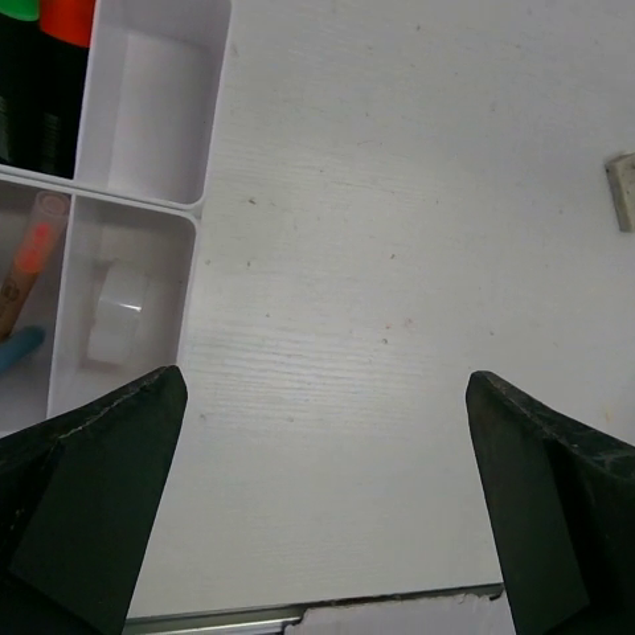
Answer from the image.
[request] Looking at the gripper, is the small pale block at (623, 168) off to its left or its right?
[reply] Right.
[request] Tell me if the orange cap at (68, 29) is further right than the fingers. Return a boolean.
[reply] False
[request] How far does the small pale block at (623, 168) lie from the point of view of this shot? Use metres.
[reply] About 0.366 m.
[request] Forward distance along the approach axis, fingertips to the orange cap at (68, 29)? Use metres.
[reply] About 0.136 m.
